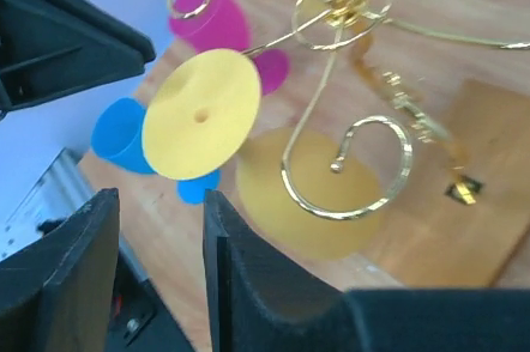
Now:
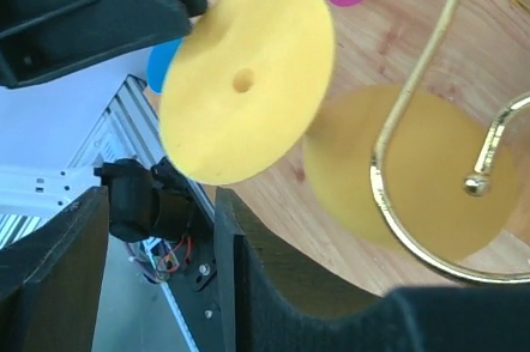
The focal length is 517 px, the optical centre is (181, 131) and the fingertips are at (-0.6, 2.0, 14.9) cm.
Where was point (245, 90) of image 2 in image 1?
[201, 121]
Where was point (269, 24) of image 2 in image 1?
[217, 79]
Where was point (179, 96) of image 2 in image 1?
[156, 123]
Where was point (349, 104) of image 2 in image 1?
[269, 137]
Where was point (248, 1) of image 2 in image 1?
[203, 64]
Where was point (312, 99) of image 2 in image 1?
[245, 126]
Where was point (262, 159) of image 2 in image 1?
[213, 161]
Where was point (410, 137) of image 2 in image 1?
[306, 159]
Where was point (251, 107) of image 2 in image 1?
[205, 131]
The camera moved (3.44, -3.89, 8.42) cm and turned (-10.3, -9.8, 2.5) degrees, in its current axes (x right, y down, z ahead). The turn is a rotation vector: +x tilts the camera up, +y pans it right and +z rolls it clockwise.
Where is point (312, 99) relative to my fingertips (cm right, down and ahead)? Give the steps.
In image 1: (245, 126)
Lens distortion: small
With the camera's turn undone = (245, 126) rotated by (10.3, 9.8, -2.5) degrees = (338, 25)
Disparity in y = 25 − 99 = -74 px
Pixels from centre = 25 − 131 = -106 px
Depth = (focal length × move down − pixels from centre × move ahead) / disparity = (517 × (-3.89) − (-106) × 8.42) / (-74) = (-2011.13 − (-892.52)) / (-74) = -1118.61 / (-74) = 15.1 cm
Right of the camera = (x − centre x) × depth / focal length = (312 − 181) × 15.1 / 517 = 3.8 cm
Down from the camera = (y − centre y) × depth / focal length = (99 − 131) × 15.1 / 517 = -0.9 cm
Offset = (right, down, depth) − fingertips = (3.8, -0.9, 15.1) − (-0.6, 2.0, 14.9) = (4.4, -2.9, 0.2) cm
Between the fingers? no
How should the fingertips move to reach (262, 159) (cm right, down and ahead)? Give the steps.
In image 1: (213, 161)
Lens distortion: small
With the camera's turn undone = (213, 161) rotated by (10.3, 9.8, -2.5) degrees = (304, 64)
Disparity in y = 64 − 159 = -95 px
Pixels from centre = 64 − 131 = -67 px
Depth = (focal length × move down − pixels from centre × move ahead) / disparity = (517 × (-3.89) − (-67) × 8.42) / (-95) = (-2011.13 − (-564.14)) / (-95) = -1446.99 / (-95) = 15.2 cm
Right of the camera = (x − centre x) × depth / focal length = (262 − 181) × 15.2 / 517 = 2.4 cm
Down from the camera = (y − centre y) × depth / focal length = (159 − 131) × 15.2 / 517 = 0.8 cm
Offset = (right, down, depth) − fingertips = (2.4, 0.8, 15.2) − (-0.6, 2.0, 14.9) = (3.0, -1.2, 0.3) cm
Between the fingers? maybe
